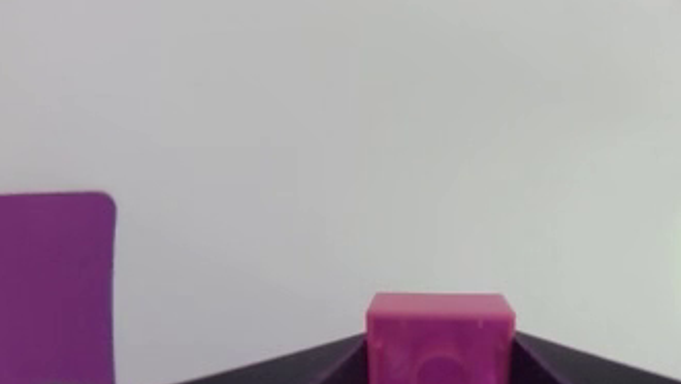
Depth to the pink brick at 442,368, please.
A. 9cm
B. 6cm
A
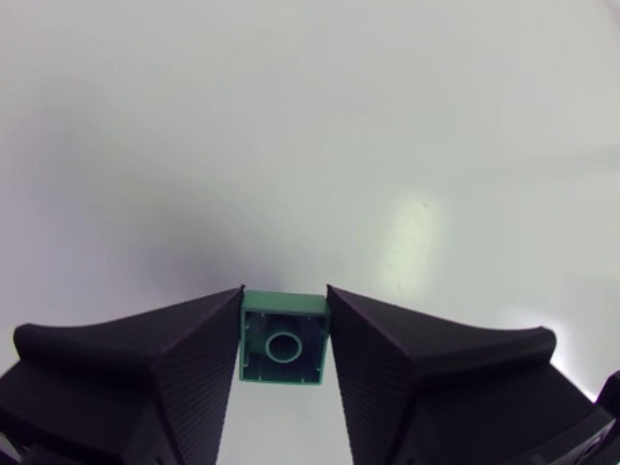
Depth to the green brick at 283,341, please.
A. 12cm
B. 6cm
A
